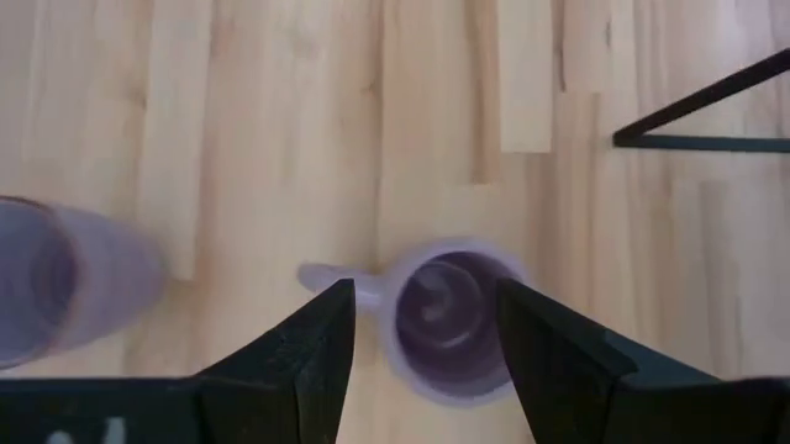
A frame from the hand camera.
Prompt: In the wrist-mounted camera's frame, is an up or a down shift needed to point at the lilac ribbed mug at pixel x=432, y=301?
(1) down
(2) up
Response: (1) down

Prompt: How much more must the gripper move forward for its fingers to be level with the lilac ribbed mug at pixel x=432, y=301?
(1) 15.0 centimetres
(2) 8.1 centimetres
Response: (1) 15.0 centimetres

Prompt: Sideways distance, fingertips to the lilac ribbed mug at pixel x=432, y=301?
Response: 1.8 centimetres to the right

